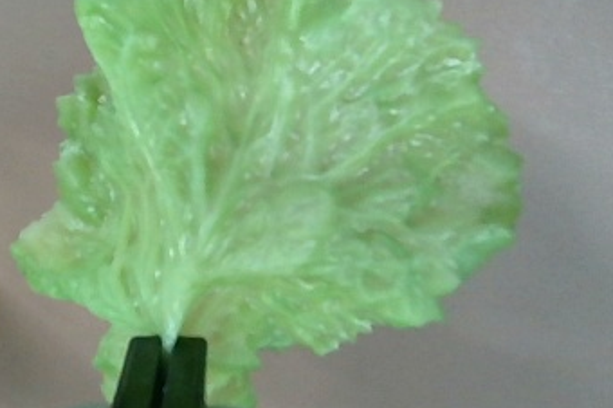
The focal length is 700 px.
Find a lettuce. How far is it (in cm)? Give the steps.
Location: (287, 168)
Endpoints: (65, 133), (515, 215)
Apparent size = sqrt((515 - 65)^2 + (215 - 133)^2) = 457 px
Actual size ≈ 10.2 cm
Depth = focal length * actual size / apparent size = 700 * 10.2 / 457 = 15.6 cm
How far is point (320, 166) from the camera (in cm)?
14.8
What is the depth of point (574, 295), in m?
0.301
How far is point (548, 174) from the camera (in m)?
0.291
